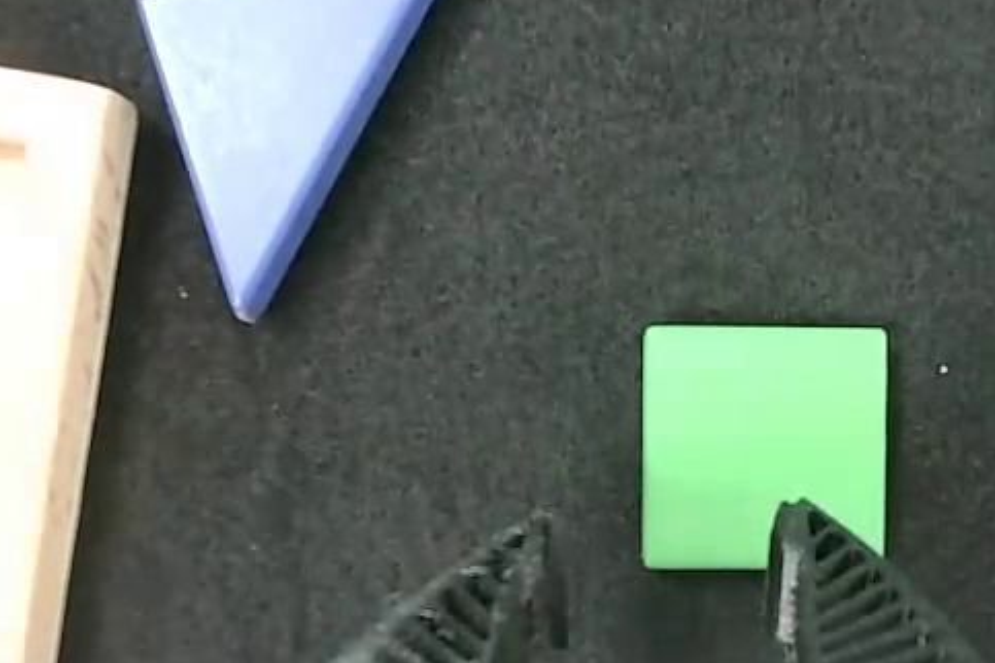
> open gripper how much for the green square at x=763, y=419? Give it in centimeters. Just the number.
3.5
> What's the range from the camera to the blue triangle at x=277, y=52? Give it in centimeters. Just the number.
13.5
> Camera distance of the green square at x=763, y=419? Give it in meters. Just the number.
0.136
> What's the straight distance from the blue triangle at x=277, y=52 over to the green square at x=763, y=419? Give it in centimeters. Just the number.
8.8
